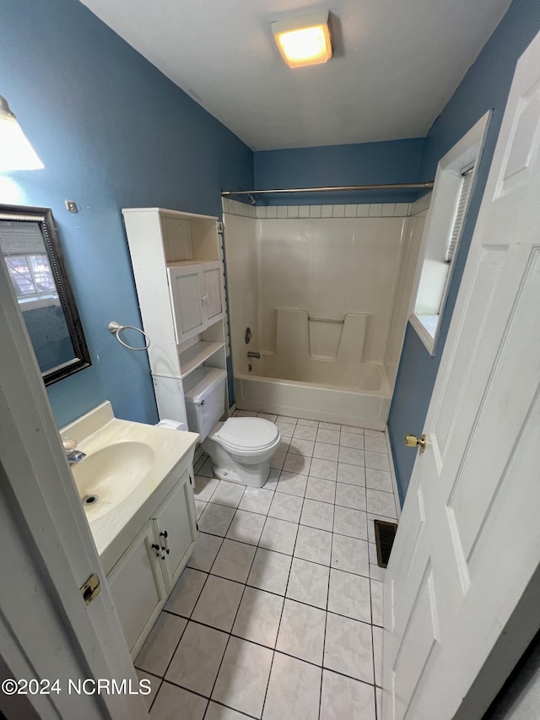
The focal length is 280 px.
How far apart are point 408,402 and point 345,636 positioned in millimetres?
1259

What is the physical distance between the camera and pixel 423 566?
762 millimetres

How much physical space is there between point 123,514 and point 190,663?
0.76m

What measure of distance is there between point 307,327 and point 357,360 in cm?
64

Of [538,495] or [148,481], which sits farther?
[148,481]

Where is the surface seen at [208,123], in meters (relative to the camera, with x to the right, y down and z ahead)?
(-0.40, -1.55, 1.85)

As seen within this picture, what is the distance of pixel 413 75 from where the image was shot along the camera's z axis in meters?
1.42

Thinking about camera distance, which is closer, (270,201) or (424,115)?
(424,115)

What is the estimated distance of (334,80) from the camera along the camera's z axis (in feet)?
4.86

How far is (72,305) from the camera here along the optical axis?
111 centimetres

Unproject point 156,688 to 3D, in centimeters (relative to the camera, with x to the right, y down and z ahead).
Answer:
(-43, 124, 106)

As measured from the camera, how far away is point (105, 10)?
104 centimetres

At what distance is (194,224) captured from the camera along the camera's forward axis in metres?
1.80

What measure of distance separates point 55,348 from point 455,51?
6.84 ft

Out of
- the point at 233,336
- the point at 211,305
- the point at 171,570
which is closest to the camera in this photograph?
the point at 171,570

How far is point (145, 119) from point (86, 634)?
189 cm

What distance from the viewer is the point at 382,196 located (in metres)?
2.49

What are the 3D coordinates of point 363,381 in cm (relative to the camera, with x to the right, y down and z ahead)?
(99, 22, 300)

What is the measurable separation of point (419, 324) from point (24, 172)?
2.00 metres

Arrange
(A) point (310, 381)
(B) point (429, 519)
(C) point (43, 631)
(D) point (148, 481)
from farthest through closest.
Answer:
(A) point (310, 381) > (D) point (148, 481) > (B) point (429, 519) > (C) point (43, 631)

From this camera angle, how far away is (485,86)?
114cm

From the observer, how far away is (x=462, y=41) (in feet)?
3.83

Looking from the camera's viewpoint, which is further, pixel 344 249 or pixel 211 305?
pixel 344 249
